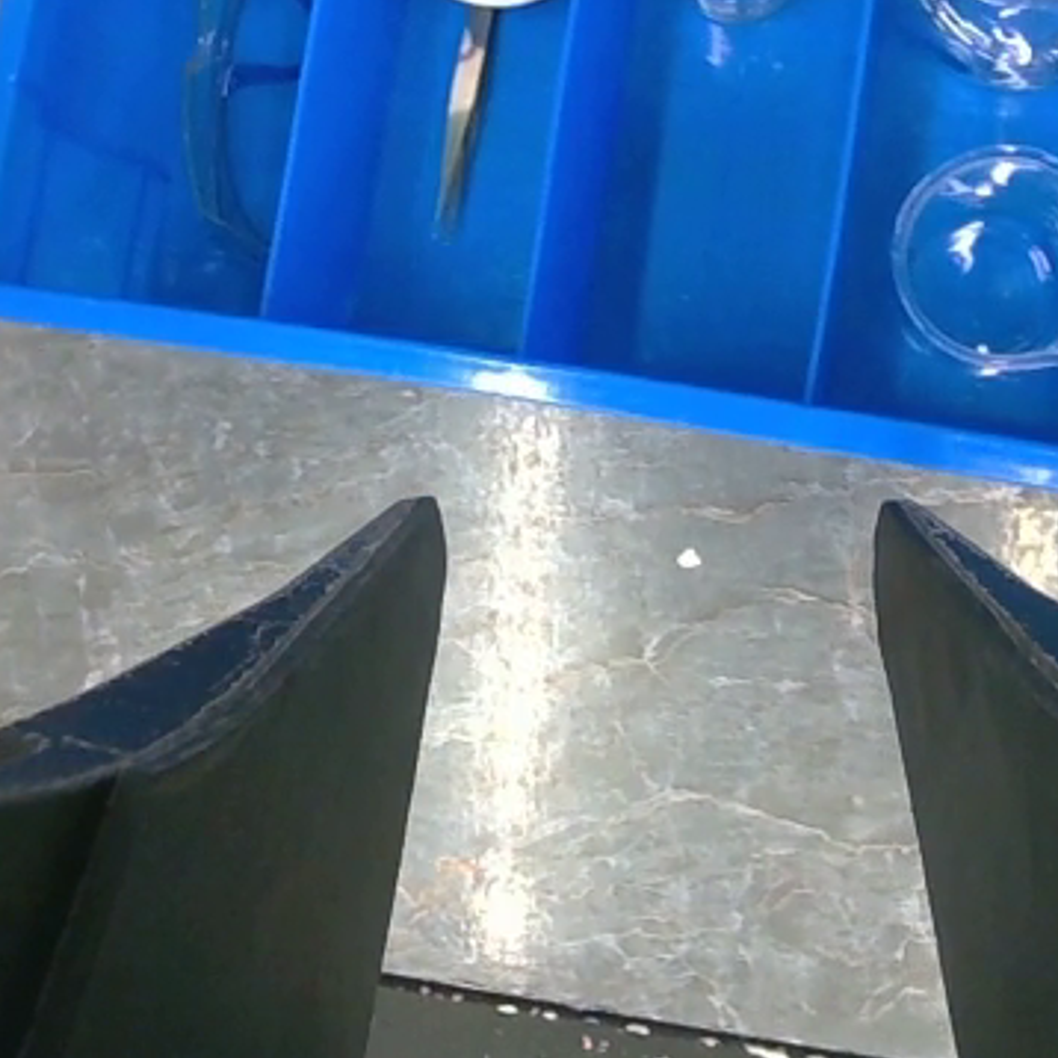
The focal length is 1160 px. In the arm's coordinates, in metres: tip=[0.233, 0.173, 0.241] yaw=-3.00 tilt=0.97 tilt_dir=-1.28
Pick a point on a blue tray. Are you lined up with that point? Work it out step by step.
Blue tray: pixel (666, 252)
Where the gripper would land if lowered vertically: (812, 490)
Offset right in the image ≈ -0.046 m
Offset up in the image ≈ 0.077 m
Image right, in the arm's axes = (cos(yaw), sin(yaw)) = (cos(-3.00), sin(-3.00)) = (-0.990, -0.141)
Image up, in the arm's axes = (-sin(yaw), cos(yaw)) = (0.141, -0.990)
Move = offset right × image right + offset up × image up = -0.046 × (-0.990, -0.141) + 0.077 × (0.141, -0.990) = (0.056, -0.070) m
Goal = tip + move = (0.233, 0.173) + (0.056, -0.070) = (0.289, 0.103) m
Length of the move = √(0.056² + (-0.070)²) = 0.090 m
Lined up (within 0.02 m)? 0.090 ≥ 0.02, so no
